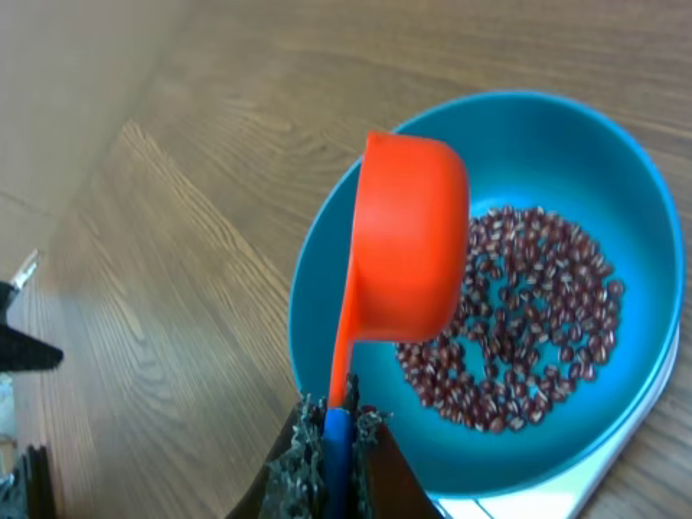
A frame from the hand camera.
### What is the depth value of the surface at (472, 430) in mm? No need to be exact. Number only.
216

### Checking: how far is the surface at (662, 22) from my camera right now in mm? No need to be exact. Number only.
279

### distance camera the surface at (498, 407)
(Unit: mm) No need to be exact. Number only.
210

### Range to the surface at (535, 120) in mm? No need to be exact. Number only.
199

